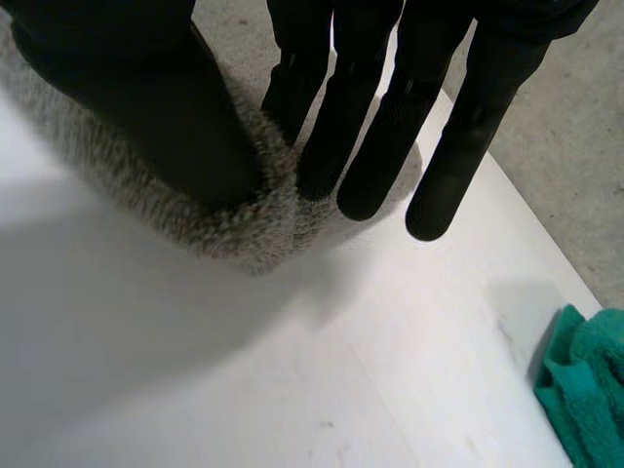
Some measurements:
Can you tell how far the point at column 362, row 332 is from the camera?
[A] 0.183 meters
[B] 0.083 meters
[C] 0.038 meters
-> A
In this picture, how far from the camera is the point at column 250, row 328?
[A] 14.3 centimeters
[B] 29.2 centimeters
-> A
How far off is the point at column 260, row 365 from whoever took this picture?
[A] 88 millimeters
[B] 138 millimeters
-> B
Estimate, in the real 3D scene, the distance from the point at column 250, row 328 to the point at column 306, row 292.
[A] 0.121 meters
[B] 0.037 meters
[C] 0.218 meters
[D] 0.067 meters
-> B
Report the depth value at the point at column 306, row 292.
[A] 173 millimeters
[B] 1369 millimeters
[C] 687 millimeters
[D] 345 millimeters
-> A
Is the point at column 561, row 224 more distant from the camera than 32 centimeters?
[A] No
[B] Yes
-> B
